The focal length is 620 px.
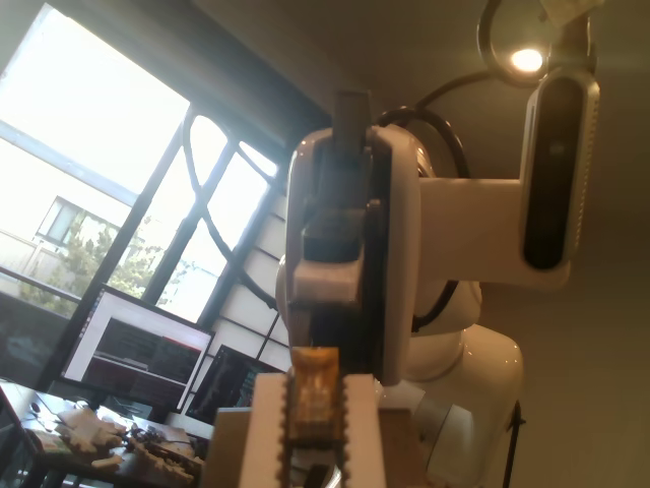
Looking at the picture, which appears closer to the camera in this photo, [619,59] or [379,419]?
[379,419]

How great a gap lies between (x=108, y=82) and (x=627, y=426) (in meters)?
2.816

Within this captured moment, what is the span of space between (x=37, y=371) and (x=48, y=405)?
861mm

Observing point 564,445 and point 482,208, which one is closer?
point 482,208

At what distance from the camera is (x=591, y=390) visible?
3.120 meters

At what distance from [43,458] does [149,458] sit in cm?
41.4

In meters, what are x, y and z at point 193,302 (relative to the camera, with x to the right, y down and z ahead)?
(-0.618, 0.250, 2.890)

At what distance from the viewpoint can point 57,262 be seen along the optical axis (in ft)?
8.752

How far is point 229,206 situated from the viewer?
117.20 inches

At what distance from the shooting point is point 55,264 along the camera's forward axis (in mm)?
2666

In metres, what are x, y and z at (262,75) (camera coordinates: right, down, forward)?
(-0.297, -0.807, 2.906)

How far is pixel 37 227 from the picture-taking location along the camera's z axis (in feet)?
8.600

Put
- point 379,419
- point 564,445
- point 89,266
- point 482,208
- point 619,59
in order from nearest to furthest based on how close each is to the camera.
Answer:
point 379,419 → point 482,208 → point 619,59 → point 89,266 → point 564,445

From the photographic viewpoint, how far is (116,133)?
2724 millimetres

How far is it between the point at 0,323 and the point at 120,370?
81.8 centimetres

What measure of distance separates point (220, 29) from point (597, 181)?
76.41 inches

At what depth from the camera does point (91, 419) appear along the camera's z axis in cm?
185.0

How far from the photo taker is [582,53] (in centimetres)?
27.4

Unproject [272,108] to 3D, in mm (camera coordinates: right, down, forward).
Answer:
(-254, -665, 2943)

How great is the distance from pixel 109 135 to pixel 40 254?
0.584 m

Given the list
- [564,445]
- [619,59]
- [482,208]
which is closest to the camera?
[482,208]

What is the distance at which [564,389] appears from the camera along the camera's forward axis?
321.7 centimetres
